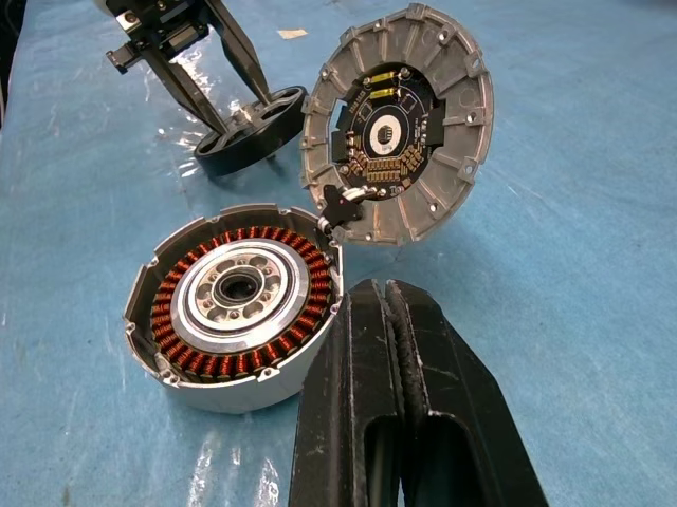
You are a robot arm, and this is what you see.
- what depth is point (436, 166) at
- 0.151 meters
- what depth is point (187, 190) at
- 0.263 meters
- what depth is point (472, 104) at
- 0.140 meters
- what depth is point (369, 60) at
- 0.169 meters
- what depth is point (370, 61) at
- 0.168 meters
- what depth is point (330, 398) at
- 0.064 meters
